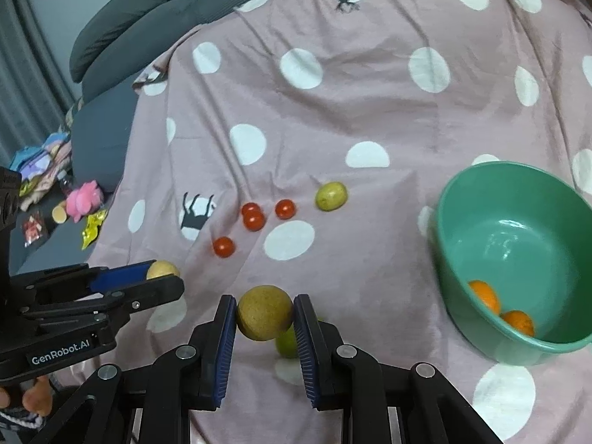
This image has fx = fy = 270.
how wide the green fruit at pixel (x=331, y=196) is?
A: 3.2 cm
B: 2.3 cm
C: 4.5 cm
C
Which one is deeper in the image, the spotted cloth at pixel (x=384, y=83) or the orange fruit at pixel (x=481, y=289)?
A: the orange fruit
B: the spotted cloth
B
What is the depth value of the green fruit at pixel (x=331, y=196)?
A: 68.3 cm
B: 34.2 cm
B
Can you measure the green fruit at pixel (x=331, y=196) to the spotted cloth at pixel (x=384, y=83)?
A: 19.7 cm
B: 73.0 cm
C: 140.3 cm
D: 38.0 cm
A
